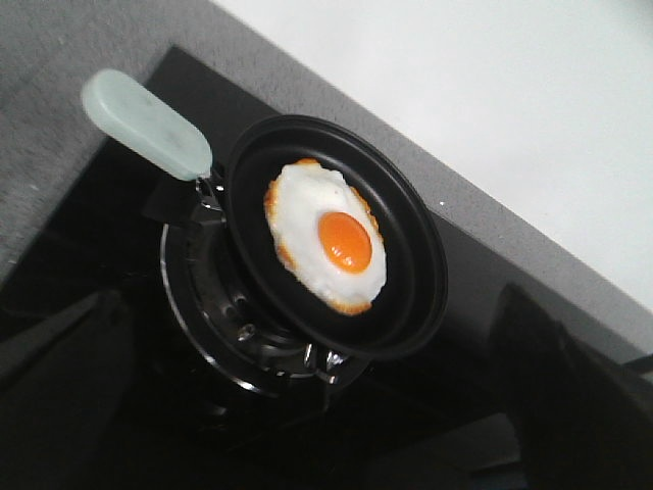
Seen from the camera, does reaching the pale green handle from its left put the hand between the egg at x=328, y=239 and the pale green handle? no
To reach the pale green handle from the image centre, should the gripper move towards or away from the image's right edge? away from
